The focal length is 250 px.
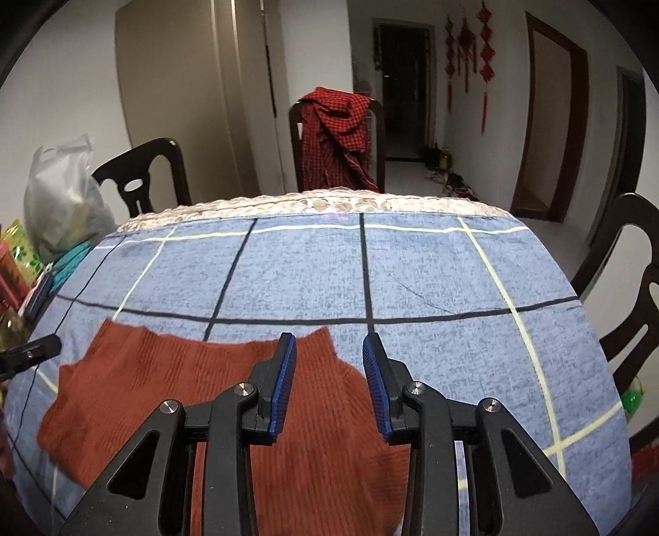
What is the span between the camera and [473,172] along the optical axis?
209.5cm

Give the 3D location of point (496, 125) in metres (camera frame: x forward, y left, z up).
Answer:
(1.531, -1.459, 1.300)

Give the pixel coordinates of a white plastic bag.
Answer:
[62, 198]

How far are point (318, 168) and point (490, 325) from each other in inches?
35.98

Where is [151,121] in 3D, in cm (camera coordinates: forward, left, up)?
(73.1, 75.3, 66.1)

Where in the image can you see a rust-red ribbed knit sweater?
[165,371]

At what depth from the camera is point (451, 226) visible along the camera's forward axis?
1.102 feet

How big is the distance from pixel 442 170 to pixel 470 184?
476 mm

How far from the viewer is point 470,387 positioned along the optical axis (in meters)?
0.168

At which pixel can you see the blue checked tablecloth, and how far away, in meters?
(453, 288), 0.250 meters

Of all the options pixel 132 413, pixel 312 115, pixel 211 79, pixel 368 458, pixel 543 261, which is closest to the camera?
pixel 368 458

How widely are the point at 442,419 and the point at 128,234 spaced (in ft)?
1.929

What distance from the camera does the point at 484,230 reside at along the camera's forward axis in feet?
1.070

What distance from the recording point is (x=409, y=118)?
2.984 meters

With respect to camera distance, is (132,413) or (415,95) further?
(415,95)

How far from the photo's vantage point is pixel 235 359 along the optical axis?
205mm

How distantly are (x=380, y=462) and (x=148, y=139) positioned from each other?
50.23 inches

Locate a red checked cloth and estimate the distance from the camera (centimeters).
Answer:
(338, 136), 86.4 centimeters

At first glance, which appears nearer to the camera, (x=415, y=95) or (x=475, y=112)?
(x=475, y=112)

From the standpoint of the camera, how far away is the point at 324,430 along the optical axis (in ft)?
0.490

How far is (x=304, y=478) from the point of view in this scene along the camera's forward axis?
12.6 centimetres
